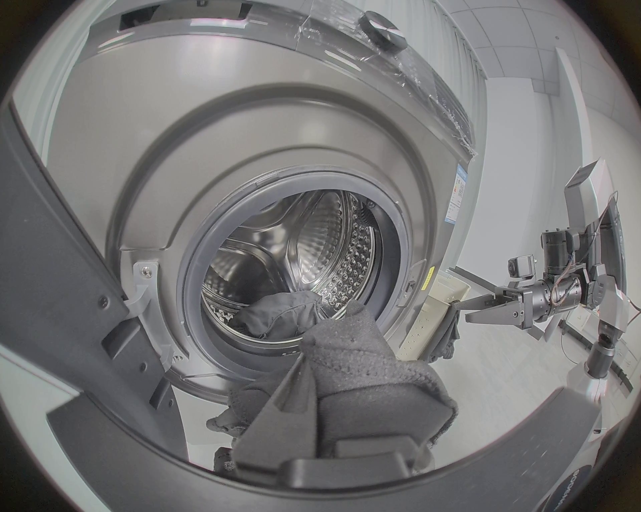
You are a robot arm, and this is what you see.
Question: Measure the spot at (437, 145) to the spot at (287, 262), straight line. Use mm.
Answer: It's about 429 millimetres.

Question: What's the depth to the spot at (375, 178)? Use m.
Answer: It's roughly 0.183 metres from the lens.

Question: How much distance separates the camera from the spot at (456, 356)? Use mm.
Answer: It's 655 millimetres away.

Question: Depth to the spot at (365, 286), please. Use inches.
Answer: Around 13.8 inches.

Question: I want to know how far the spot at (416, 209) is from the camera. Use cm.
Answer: About 23.6 centimetres from the camera.

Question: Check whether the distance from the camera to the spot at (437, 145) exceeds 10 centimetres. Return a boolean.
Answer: True

